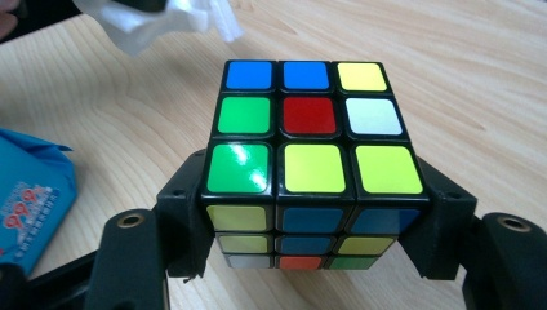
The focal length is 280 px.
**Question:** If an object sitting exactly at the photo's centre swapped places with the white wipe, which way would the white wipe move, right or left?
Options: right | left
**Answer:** right

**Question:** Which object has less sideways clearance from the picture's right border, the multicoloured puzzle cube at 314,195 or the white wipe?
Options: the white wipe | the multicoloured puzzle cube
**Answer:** the multicoloured puzzle cube

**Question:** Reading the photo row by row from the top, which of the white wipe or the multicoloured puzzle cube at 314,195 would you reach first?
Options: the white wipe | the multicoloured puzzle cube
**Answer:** the white wipe

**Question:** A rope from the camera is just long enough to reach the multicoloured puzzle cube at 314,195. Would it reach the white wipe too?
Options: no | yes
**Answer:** no

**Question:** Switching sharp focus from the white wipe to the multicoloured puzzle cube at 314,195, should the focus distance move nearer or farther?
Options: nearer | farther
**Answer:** nearer

